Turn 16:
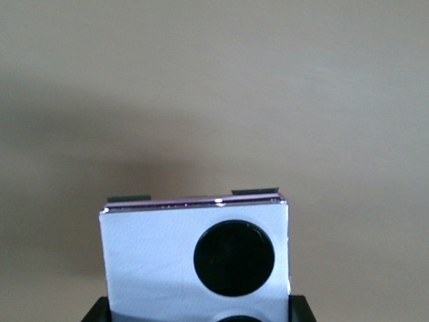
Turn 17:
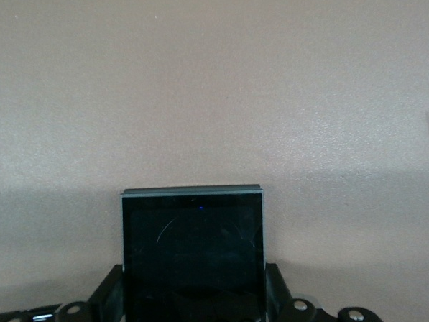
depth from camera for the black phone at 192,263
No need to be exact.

5 inches

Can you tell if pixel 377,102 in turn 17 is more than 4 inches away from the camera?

yep

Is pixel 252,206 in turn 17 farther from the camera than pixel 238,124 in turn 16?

nope

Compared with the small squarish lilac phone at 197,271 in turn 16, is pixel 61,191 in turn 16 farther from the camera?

yep

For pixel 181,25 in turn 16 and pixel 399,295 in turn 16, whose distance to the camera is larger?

pixel 399,295 in turn 16

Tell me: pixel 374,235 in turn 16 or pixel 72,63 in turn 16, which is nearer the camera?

pixel 72,63 in turn 16

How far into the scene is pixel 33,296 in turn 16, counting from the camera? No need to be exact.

10 inches

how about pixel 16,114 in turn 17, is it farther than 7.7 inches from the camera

nope

